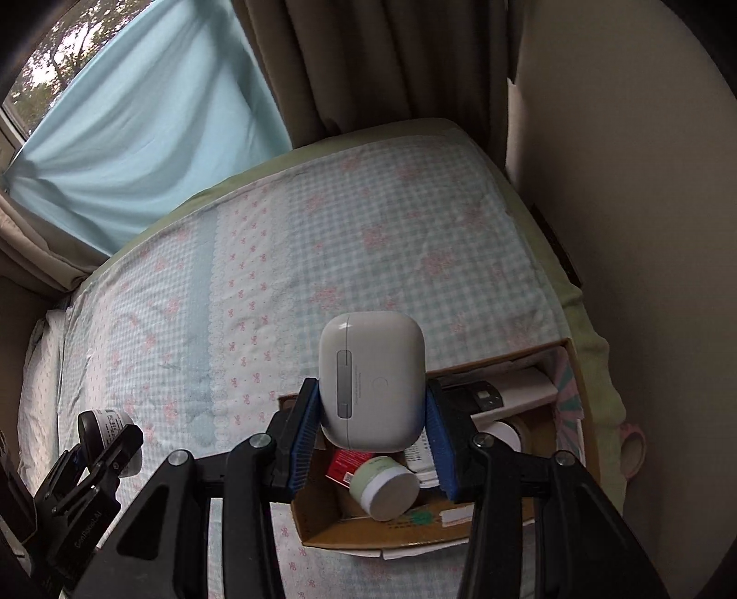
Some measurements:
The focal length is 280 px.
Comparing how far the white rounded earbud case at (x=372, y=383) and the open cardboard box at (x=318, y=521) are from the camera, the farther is the open cardboard box.
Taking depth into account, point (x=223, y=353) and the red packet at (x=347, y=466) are 28.6 cm apart.
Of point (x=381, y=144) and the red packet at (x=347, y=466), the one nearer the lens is the red packet at (x=347, y=466).
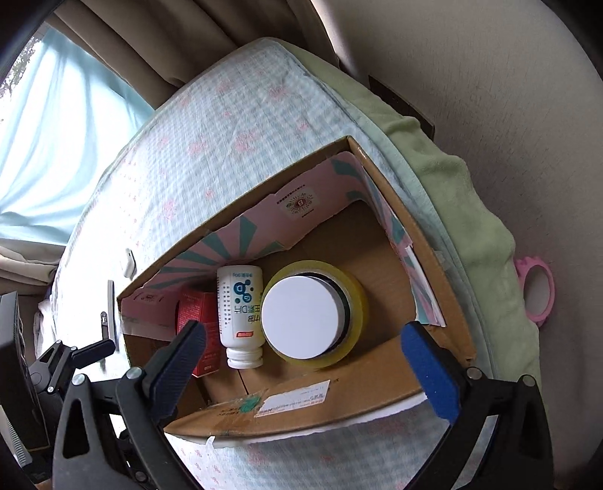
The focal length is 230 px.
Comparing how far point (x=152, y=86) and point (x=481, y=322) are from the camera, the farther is point (x=152, y=86).
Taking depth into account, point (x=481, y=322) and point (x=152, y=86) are 88.3 cm apart.
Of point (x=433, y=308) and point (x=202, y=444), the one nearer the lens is point (x=433, y=308).
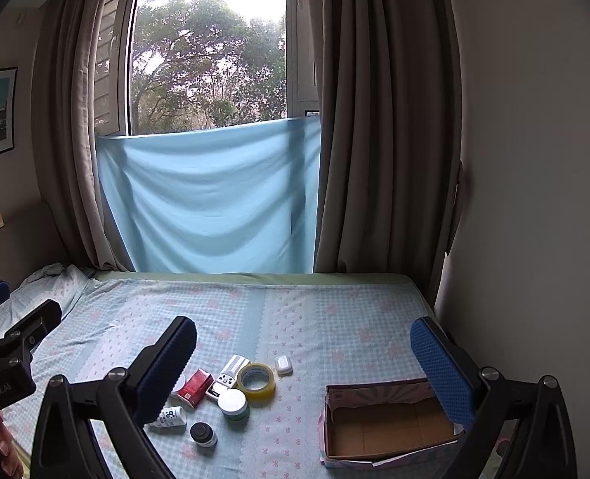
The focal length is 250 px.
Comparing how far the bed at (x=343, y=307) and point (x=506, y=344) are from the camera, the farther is the bed at (x=343, y=307).
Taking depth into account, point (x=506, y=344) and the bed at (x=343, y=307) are 58.3 cm apart.
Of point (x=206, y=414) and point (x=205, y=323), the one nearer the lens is point (x=206, y=414).
